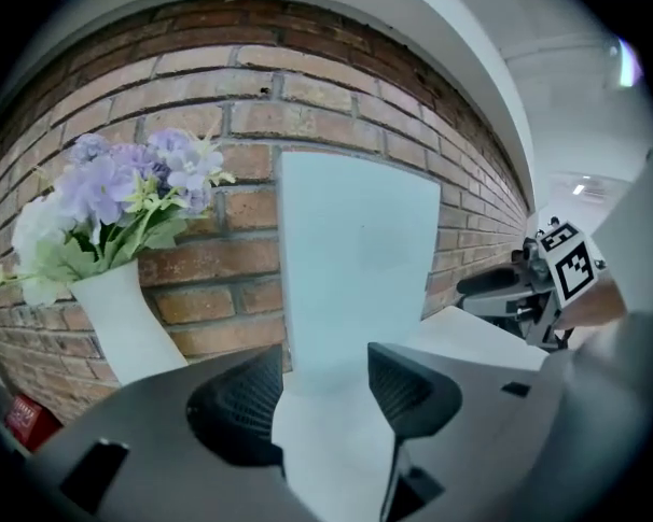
Prompt: Is point [416, 206] more in the foreground than point [287, 224]? (Y/N)
Response: N

Prompt: Depth-wise, which is further back, point [405, 220] or point [186, 203]?
Response: point [405, 220]

Prompt: What's the depth of point [245, 371] in this frame? A rough figure will do. Say it as you would aloud.
Response: six centimetres

